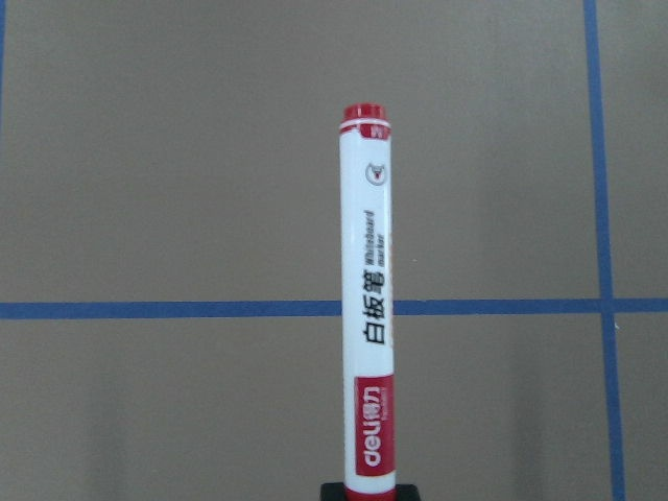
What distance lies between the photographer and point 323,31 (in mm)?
331

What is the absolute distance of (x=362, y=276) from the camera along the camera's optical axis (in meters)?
0.134

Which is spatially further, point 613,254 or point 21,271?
point 613,254

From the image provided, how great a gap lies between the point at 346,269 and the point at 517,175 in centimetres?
24.8

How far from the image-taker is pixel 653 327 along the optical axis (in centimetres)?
34.7

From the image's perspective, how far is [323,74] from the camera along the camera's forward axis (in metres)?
0.329

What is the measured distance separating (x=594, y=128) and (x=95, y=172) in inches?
13.61

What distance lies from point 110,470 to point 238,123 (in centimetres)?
23.2

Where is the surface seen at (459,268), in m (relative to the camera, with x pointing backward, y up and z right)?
(-0.332, -0.011, 0.086)

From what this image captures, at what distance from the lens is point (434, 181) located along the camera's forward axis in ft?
1.096

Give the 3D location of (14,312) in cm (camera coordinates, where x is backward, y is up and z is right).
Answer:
(-29.5, -3.7, -19.6)

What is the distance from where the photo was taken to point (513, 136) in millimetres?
343

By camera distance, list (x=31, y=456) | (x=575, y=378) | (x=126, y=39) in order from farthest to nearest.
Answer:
1. (x=575, y=378)
2. (x=126, y=39)
3. (x=31, y=456)

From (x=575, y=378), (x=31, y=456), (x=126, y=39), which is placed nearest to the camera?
(x=31, y=456)

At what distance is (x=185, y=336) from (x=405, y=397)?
14.9cm

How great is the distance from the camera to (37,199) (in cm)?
30.1

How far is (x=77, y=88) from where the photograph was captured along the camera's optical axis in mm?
308

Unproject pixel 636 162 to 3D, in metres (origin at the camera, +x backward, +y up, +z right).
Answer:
(-0.354, 0.066, 0.221)

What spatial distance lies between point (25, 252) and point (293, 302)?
16.8cm

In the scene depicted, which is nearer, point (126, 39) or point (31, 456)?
point (31, 456)

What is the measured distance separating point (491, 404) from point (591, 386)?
7.5cm

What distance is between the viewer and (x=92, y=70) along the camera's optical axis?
0.310 m
